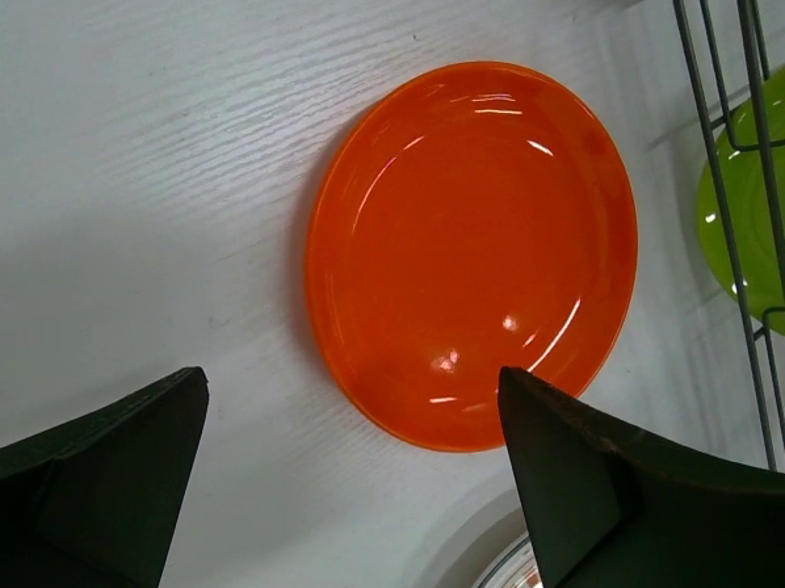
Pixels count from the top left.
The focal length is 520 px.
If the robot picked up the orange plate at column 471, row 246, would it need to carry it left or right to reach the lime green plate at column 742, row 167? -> right
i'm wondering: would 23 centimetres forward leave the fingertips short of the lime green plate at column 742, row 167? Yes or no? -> No
